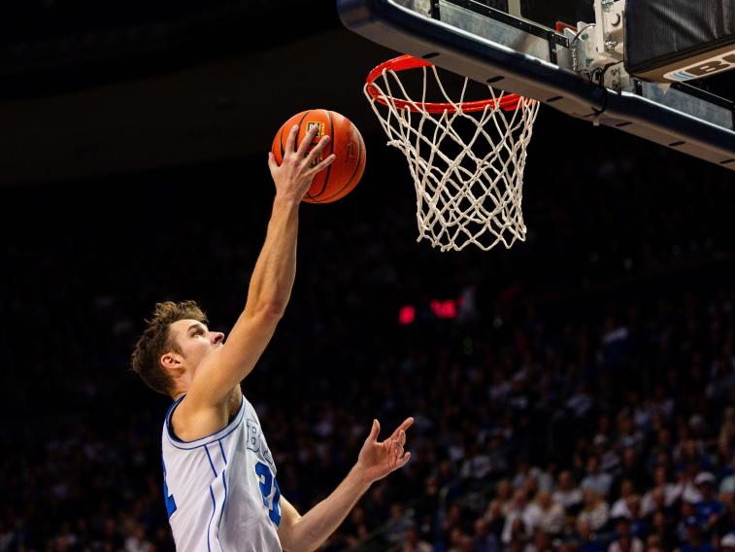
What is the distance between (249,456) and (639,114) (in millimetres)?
1783

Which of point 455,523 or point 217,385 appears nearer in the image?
point 217,385

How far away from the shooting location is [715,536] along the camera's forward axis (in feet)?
26.7

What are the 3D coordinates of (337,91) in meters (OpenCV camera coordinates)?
(-0.38, -2.34, 15.16)

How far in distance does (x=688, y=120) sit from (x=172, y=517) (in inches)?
88.5

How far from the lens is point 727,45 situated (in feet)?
12.1

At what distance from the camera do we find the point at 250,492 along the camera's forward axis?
10.8 ft

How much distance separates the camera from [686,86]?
4.33 m

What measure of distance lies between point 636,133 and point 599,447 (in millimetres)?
6059

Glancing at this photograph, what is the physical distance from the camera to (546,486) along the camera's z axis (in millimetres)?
9766

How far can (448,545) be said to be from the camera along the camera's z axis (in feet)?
32.8

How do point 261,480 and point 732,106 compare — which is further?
point 732,106

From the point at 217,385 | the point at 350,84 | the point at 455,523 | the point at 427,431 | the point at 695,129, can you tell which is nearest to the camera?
the point at 217,385

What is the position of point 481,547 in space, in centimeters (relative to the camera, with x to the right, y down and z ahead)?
(90, 214, 943)

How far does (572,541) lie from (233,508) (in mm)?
5902

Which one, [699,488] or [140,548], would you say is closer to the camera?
[699,488]

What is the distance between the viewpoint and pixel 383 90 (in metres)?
5.19

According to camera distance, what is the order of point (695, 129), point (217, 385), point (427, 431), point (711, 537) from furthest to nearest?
point (427, 431) > point (711, 537) > point (695, 129) > point (217, 385)

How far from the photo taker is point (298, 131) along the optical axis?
3.54 m

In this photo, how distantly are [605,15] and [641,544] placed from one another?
537 cm

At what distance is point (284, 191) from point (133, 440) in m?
12.0

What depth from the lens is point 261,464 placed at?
11.2ft

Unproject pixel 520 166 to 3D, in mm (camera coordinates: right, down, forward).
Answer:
(631, -449, 4905)
